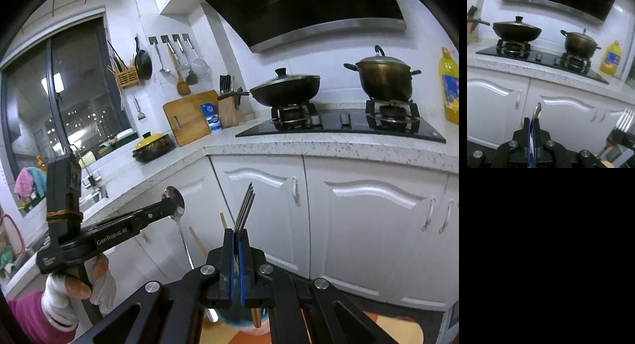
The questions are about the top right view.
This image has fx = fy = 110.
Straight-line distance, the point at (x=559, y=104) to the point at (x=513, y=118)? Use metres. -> ~0.27 metres
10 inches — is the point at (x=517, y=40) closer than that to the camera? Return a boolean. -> false
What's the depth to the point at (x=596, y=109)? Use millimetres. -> ~607 millimetres
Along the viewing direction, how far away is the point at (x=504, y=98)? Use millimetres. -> ~526 millimetres
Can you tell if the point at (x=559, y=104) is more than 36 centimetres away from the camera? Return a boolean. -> true
